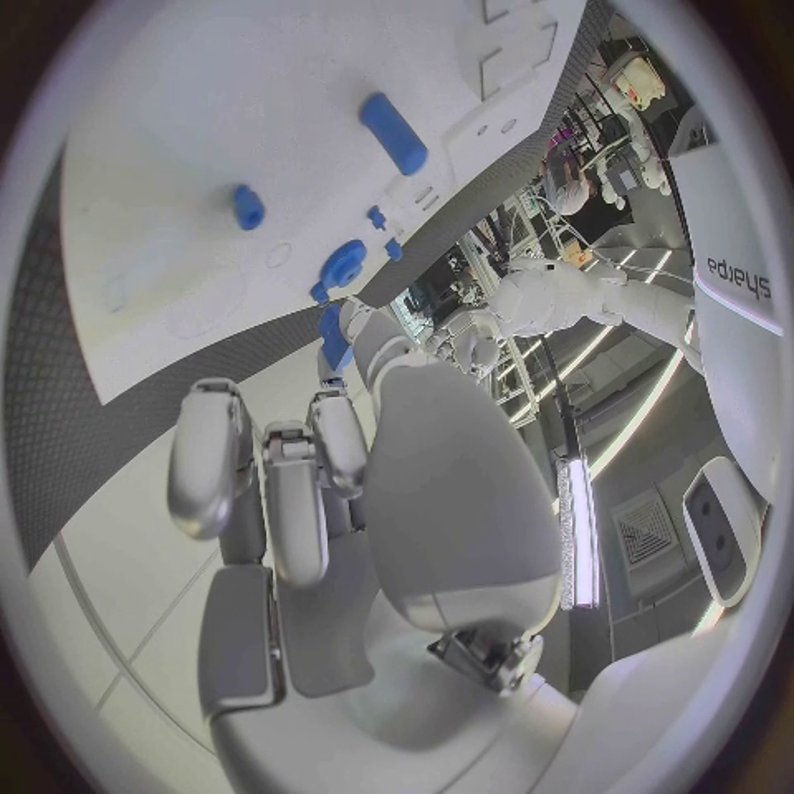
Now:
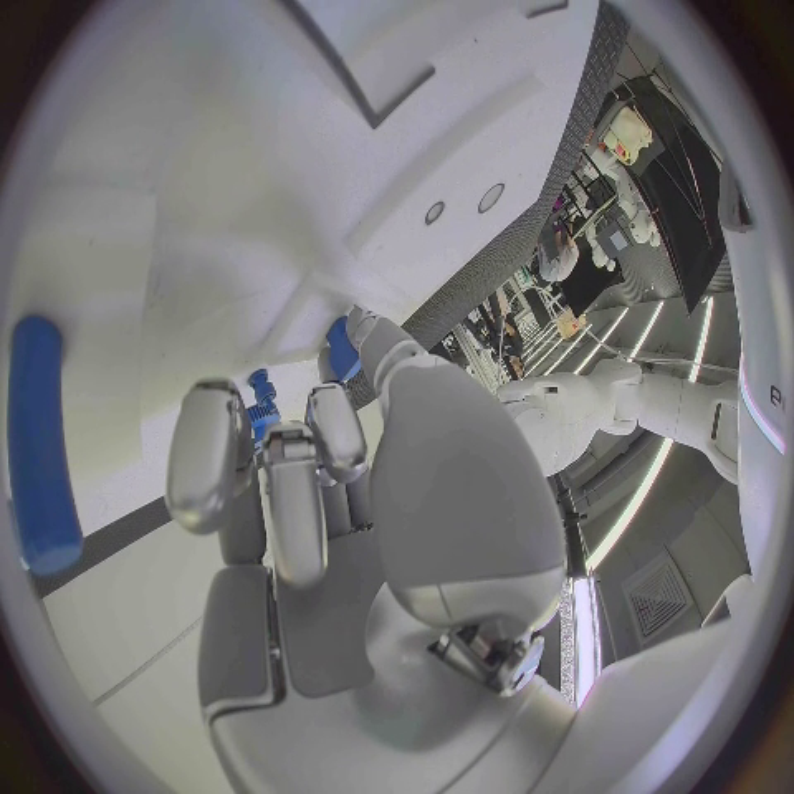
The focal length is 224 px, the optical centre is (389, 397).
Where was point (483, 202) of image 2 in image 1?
[503, 128]
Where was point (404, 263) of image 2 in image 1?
[458, 156]
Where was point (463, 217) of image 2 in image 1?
[491, 135]
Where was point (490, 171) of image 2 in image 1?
[508, 112]
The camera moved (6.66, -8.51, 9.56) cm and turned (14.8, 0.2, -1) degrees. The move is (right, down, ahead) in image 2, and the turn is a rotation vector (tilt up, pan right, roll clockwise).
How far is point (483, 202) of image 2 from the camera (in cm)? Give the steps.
In image 1: (503, 128)
Lens distortion: too large to triangulate
Depth by eye ≈ 11.7 cm
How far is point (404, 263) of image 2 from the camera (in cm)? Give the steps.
In image 1: (458, 156)
Lens distortion: too large to triangulate
Depth by eye ≈ 13.2 cm
